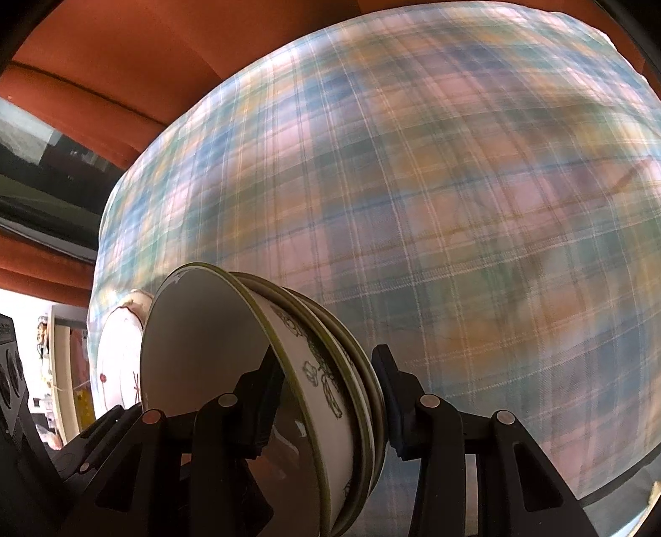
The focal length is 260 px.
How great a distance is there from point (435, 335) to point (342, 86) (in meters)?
0.257

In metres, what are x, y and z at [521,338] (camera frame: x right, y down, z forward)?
(0.114, 0.039, 0.121)

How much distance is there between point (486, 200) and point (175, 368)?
21.6 cm

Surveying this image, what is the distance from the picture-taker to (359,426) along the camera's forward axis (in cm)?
6.9

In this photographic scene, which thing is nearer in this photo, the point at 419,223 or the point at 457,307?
the point at 457,307

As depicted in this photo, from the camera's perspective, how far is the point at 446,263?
15.1cm

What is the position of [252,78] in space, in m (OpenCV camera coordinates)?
(-0.119, -0.298, 0.311)

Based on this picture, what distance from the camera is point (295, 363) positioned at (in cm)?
6.2

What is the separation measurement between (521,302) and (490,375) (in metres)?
0.048

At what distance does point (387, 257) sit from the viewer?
0.547 ft

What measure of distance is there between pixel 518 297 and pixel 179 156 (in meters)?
0.445

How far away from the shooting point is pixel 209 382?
0.396 feet

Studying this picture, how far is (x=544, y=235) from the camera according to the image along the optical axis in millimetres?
127

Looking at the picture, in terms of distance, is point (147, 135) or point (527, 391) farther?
point (147, 135)

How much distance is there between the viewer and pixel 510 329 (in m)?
0.125

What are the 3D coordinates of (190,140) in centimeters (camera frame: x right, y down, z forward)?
(-21.7, -20.4, 32.8)

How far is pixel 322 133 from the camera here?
21.9 centimetres

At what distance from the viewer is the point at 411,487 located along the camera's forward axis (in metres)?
0.117

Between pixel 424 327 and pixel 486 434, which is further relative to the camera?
pixel 424 327

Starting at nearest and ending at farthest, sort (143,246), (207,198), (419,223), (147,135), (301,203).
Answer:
(419,223) → (301,203) → (207,198) → (143,246) → (147,135)

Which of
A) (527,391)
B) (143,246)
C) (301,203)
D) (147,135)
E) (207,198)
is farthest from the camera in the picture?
(147,135)

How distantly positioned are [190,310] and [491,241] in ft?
0.573

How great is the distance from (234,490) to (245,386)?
0.042 m
